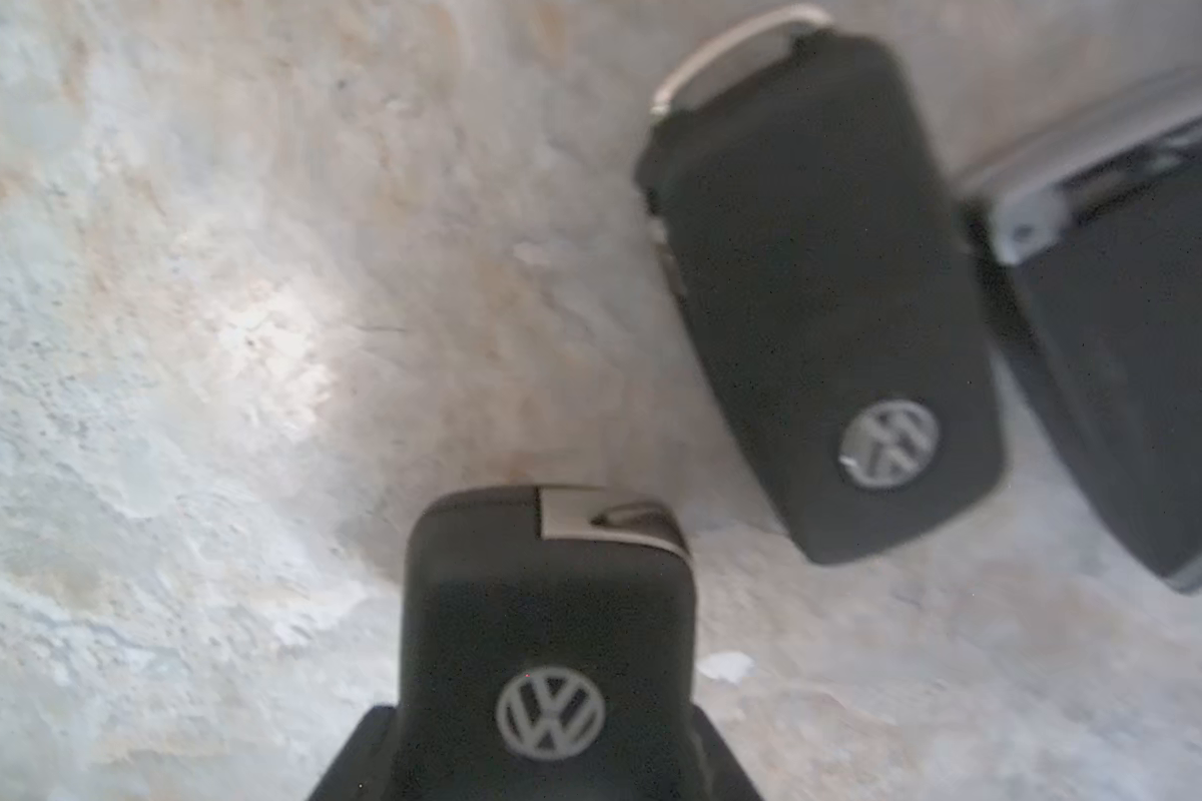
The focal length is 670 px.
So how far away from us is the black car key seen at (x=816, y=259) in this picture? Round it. 8 cm
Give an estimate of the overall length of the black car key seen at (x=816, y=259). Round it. 7 cm
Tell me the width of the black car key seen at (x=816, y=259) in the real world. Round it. 3 cm
